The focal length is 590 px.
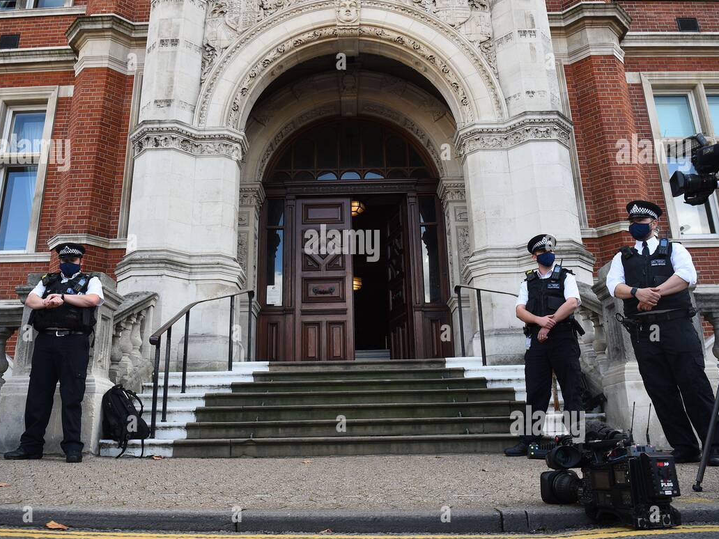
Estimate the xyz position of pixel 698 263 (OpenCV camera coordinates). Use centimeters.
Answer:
(606, -10, 1073)

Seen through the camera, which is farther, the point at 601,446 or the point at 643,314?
the point at 643,314

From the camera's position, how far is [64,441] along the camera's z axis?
5.28 metres

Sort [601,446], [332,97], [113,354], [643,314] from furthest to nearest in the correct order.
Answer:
[332,97]
[113,354]
[643,314]
[601,446]

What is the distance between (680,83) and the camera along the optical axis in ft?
39.3

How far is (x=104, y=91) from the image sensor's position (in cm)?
1112

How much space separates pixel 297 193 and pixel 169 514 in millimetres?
9328

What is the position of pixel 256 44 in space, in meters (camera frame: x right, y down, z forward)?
(-1.75, -3.83, 10.00)

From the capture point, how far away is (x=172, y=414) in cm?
660

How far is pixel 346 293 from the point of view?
1132cm

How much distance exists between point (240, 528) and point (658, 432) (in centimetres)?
461

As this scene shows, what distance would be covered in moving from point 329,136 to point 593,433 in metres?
10.3

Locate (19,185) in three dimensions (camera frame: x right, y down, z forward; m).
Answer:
(-6.76, -1.67, 11.51)

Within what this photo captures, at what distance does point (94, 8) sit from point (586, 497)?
12.6 meters

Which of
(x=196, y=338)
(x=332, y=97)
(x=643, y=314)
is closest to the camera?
(x=643, y=314)

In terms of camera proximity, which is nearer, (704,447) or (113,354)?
(704,447)

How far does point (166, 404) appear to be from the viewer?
663cm

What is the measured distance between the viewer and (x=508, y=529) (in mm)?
2949

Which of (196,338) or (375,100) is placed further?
(375,100)

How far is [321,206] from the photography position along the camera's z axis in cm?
1187

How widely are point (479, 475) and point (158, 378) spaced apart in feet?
13.9

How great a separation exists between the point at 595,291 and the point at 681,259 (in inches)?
85.9

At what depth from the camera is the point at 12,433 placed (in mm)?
5866
